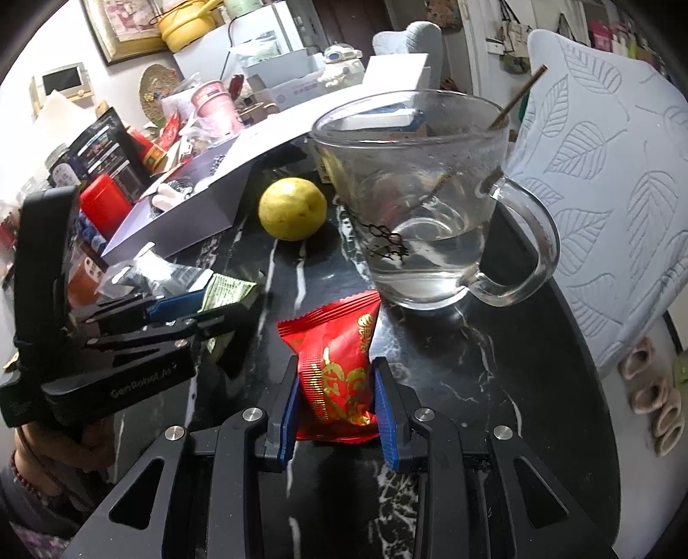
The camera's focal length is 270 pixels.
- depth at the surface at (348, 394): 9.9 centimetres
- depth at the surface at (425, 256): 11.2 centimetres
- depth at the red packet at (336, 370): 10.1 centimetres
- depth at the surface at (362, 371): 10.3 centimetres
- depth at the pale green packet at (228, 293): 19.0 centimetres
